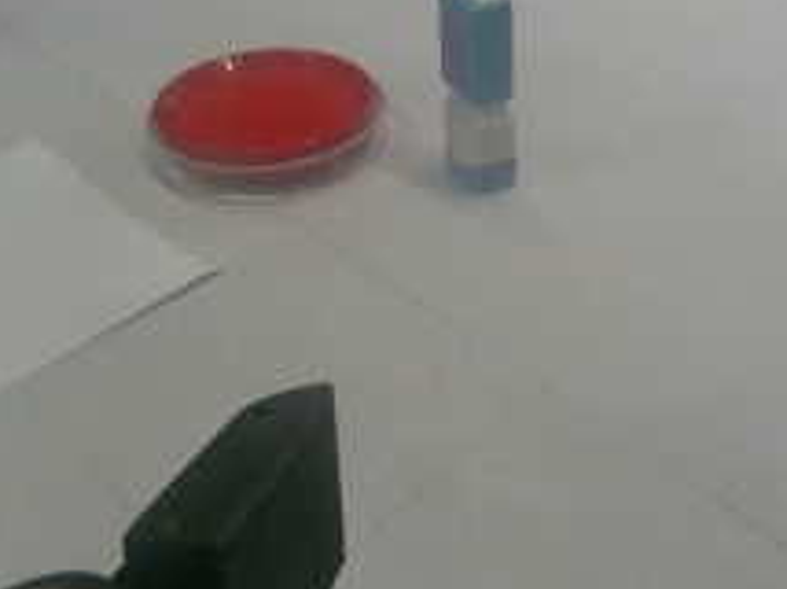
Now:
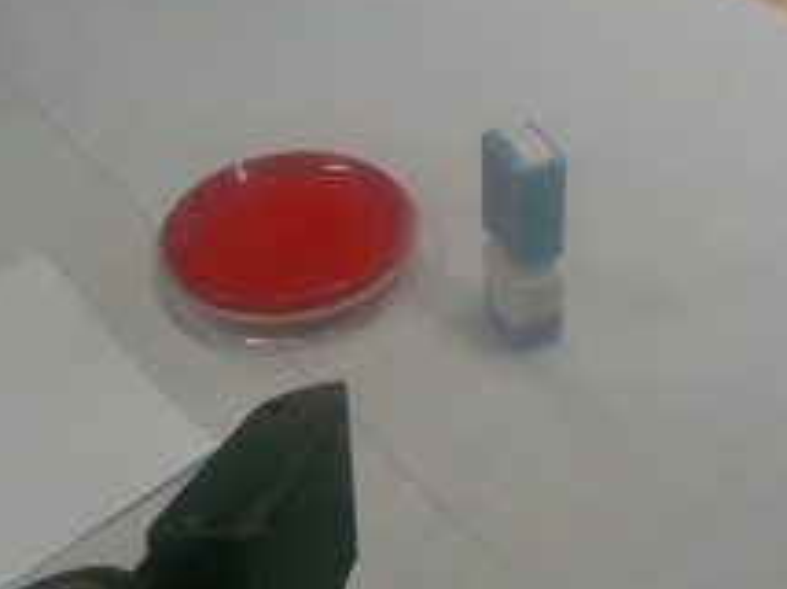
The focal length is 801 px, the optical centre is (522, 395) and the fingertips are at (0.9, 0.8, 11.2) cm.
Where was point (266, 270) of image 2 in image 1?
[248, 133]
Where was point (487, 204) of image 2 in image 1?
[445, 56]
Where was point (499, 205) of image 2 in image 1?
[455, 50]
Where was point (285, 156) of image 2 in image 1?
[259, 52]
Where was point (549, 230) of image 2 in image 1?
[501, 66]
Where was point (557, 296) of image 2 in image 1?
[510, 139]
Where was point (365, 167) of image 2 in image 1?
[334, 58]
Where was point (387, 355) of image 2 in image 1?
[361, 201]
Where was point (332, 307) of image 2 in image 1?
[307, 159]
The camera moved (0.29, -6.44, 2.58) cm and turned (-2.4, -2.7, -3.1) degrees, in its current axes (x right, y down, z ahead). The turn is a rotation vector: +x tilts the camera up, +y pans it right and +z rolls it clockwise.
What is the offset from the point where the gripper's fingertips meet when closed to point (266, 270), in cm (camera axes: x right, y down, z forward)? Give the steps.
In image 1: (248, 133)
Lens distortion: small
Corrected for the turn = (248, 133) rotated by (2.4, 2.7, 3.1) degrees = (301, 86)
Parallax in y = 86 − 270 = -184 px
Pixels from centre = 86 − 395 = -309 px
Depth = (focal length × move down − pixels from centre × move ahead) ÷ parallax = (801 × (-6.44) − (-309) × 2.58) ÷ (-184) = (-5158.44 − (-797.22)) ÷ (-184) = -4361.22 ÷ (-184) = 23.7 cm
Right of the camera = (x − centre x) × depth ÷ focal length = (266 − 522) × 23.7 ÷ 801 = -7.6 cm
Down from the camera = (y − centre y) × depth ÷ focal length = (270 − 395) × 23.7 ÷ 801 = -3.7 cm
From the fingertips = (right, down, depth) − fingertips = (-7.6, -3.7, 23.7) − (0.9, 0.8, 11.2) = (-8.5, -4.5, 12.5) cm
If I closed now, would that point be between the fingertips? no
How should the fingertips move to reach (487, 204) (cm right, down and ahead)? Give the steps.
In image 1: (445, 56)
Lens distortion: small
Corrected for the turn = (445, 56) rotated by (2.4, 2.7, 3.1) degrees = (501, 14)
Parallax in y = 14 − 204 = -190 px
Pixels from centre = 14 − 395 = -381 px
Depth = (focal length × move down − pixels from centre × move ahead) ÷ parallax = (801 × (-6.44) − (-381) × 2.58) ÷ (-190) = (-5158.44 − (-982.98)) ÷ (-190) = -4175.46 ÷ (-190) = 22.0 cm
Right of the camera = (x − centre x) × depth ÷ focal length = (487 − 522) × 22.0 ÷ 801 = -1.0 cm
Down from the camera = (y − centre y) × depth ÷ focal length = (204 − 395) × 22.0 ÷ 801 = -5.2 cm
From the fingertips = (right, down, depth) − fingertips = (-1.0, -5.2, 22.0) − (0.9, 0.8, 11.2) = (-1.9, -6.0, 10.8) cm
If I closed now, would that point be between the fingertips? no
